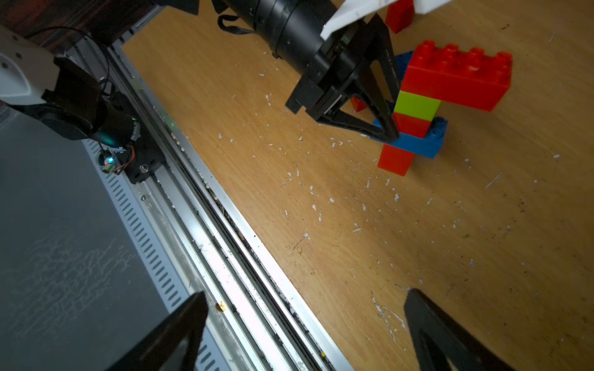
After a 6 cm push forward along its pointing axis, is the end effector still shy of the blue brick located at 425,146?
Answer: yes
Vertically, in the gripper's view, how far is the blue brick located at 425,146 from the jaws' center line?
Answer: 2.7 cm up
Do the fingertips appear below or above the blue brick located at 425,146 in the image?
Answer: below
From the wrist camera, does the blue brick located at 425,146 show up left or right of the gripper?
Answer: right
